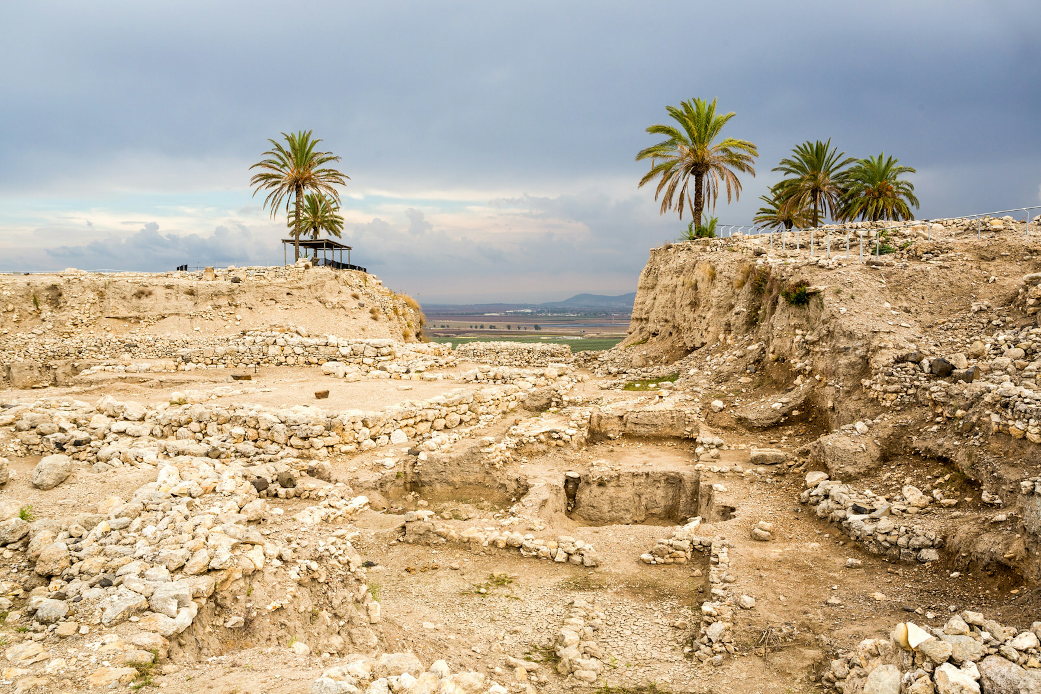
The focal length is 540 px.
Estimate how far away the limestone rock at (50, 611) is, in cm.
521.5
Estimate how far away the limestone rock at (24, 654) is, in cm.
465.6
